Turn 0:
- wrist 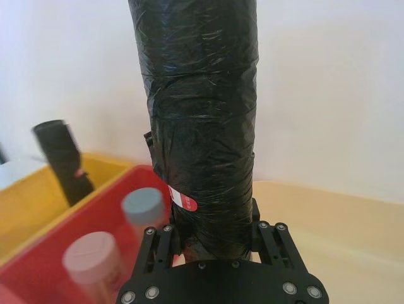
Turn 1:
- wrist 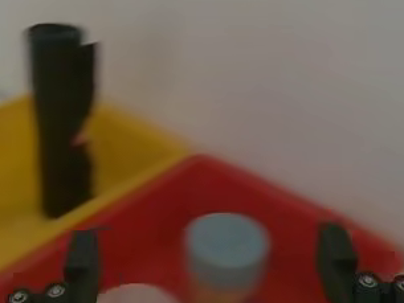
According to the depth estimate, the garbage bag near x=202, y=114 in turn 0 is 0.10 meters from the camera.
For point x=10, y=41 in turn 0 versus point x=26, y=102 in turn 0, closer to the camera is point x=10, y=41 in turn 0.
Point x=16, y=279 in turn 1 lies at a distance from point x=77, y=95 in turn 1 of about 0.14 meters.
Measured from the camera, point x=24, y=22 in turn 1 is 0.55 meters away.
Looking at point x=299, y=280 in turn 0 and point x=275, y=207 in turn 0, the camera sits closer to point x=299, y=280 in turn 0.
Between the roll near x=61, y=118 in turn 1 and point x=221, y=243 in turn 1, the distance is 0.16 meters.
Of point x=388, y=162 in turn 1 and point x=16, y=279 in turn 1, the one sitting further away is point x=388, y=162 in turn 1.
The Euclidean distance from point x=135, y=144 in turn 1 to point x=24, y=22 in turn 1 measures 0.20 meters.
